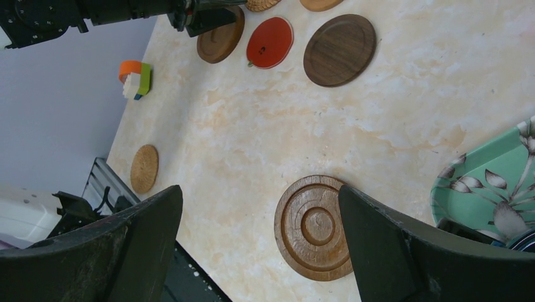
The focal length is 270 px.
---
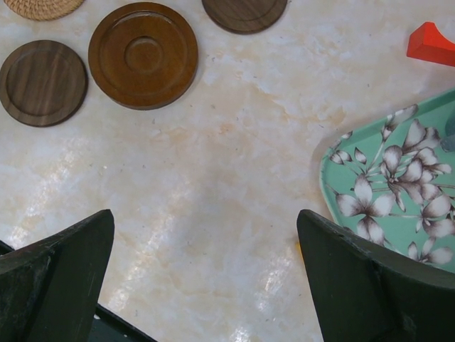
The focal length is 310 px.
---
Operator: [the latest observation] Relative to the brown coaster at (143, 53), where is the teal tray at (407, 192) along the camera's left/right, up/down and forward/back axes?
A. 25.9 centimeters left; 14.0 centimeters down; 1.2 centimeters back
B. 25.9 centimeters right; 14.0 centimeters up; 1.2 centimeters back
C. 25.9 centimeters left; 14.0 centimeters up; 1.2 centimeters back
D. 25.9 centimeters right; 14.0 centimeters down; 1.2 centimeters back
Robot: D
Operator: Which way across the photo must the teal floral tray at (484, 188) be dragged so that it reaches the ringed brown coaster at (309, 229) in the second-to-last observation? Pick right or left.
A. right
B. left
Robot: B
